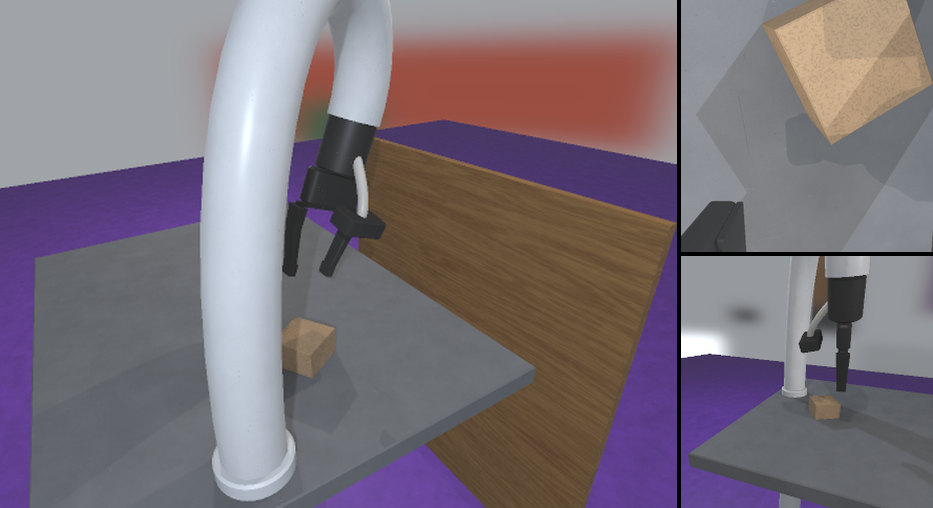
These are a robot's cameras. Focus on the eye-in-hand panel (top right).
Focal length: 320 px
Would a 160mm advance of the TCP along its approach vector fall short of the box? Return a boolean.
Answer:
false
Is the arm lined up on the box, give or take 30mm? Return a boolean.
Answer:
false
